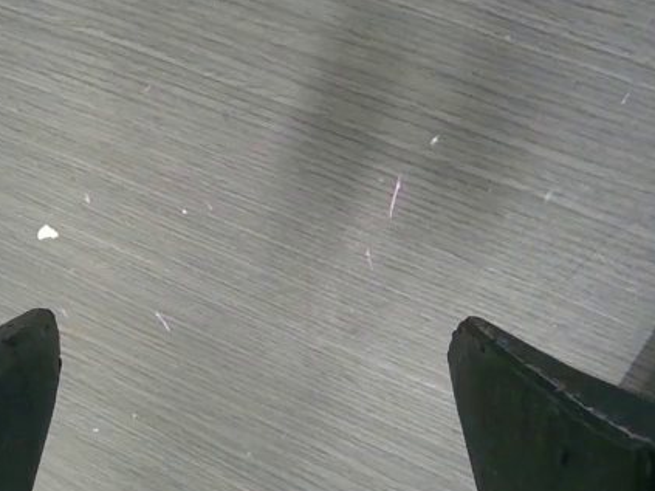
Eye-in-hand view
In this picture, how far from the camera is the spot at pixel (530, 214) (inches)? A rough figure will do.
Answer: approximately 10 inches
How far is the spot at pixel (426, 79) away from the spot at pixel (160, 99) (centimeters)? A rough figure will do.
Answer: approximately 10 centimeters
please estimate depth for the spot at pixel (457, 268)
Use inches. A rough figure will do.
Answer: approximately 10 inches
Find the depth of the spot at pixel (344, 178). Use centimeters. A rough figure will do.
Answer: approximately 26 centimeters
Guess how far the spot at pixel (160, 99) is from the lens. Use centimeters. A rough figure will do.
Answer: approximately 26 centimeters
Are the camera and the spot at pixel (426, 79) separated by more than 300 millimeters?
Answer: no
